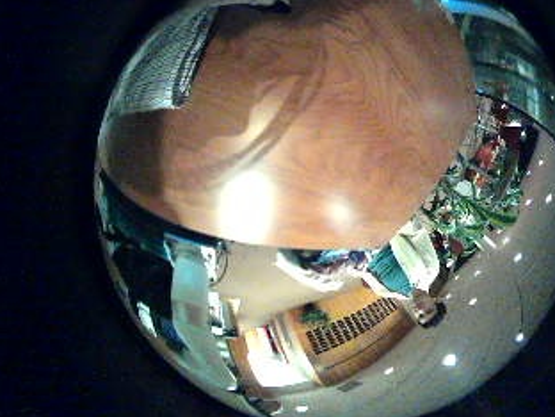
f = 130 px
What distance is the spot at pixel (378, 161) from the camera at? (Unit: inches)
5.6 inches.
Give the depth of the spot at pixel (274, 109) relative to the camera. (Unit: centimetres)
10.5 centimetres.
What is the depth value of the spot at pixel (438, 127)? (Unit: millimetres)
89 millimetres.
